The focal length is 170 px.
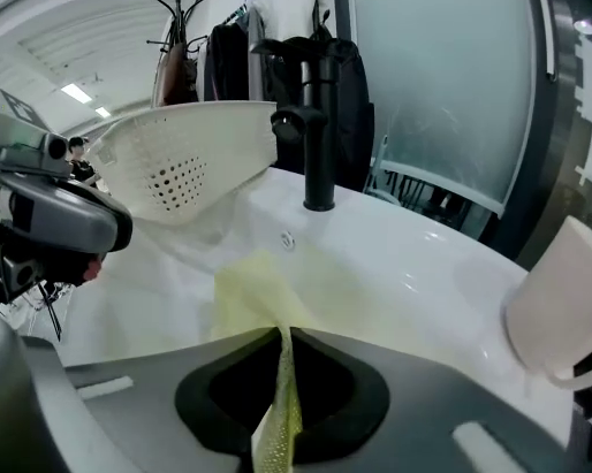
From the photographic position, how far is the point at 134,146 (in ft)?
0.450

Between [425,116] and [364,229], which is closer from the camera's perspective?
[364,229]

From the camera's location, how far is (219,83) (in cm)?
54.2

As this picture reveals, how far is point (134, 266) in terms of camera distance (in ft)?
0.798

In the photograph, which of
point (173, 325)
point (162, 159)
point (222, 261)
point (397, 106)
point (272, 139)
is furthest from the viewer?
point (397, 106)

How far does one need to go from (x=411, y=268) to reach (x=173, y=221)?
0.290 m

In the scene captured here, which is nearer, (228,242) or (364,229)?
(364,229)

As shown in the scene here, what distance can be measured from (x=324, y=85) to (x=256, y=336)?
229 millimetres

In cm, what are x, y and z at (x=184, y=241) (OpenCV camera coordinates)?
(-24.3, 0.9, 34.1)

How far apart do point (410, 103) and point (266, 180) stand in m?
0.879

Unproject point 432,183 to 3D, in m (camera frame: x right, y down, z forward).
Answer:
(0.698, -0.272, 0.753)

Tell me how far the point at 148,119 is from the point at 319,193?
21.6cm

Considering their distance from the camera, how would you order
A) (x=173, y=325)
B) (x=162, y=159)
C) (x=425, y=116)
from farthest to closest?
(x=425, y=116) → (x=173, y=325) → (x=162, y=159)

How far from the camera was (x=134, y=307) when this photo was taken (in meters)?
0.212

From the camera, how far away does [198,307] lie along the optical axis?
25.2 centimetres

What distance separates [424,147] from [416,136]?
0.070m

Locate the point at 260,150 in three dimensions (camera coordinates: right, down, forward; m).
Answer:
(-0.073, -0.183, 0.343)

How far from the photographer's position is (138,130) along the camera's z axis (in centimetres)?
12.2

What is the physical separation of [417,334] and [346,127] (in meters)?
0.436

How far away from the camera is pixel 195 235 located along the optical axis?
0.354m

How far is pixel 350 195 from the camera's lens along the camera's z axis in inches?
10.06

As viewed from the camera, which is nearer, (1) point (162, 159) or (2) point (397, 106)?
(1) point (162, 159)

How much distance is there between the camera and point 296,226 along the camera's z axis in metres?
0.224
